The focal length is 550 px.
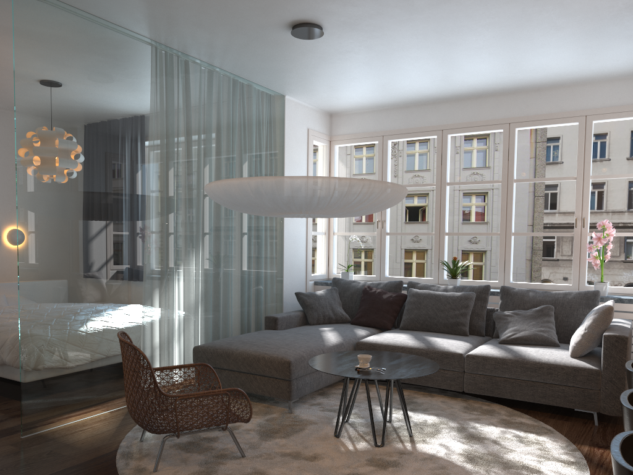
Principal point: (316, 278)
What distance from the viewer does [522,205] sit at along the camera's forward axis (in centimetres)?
5709

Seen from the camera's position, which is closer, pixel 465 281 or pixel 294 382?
pixel 294 382

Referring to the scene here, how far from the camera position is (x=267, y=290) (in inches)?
221

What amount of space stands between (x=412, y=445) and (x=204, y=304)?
2.28 m

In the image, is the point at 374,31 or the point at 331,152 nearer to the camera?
the point at 374,31

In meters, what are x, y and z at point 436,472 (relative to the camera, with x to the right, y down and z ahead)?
(0.65, 1.05, 2.98)

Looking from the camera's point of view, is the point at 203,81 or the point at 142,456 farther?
the point at 203,81

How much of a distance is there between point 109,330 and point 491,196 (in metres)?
59.5

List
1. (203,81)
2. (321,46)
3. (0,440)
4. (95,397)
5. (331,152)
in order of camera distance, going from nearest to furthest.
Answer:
(0,440) < (95,397) < (321,46) < (203,81) < (331,152)

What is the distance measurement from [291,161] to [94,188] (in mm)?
2502

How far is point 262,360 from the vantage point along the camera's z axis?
4064 mm

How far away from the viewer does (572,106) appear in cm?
517

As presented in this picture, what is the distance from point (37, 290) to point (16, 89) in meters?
1.23

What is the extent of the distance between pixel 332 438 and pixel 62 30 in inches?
124

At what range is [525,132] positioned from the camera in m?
56.8

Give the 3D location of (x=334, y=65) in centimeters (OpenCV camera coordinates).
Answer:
(15, -185, 475)

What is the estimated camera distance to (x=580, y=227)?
5179 mm

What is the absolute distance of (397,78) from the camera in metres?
5.10

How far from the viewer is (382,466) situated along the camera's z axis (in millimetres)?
3060

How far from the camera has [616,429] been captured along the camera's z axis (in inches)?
148

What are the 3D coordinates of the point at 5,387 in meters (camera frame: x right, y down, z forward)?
(-2.46, 0.86, 4.32)

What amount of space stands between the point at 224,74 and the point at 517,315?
3.35m

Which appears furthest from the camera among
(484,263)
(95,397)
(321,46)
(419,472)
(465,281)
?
(484,263)
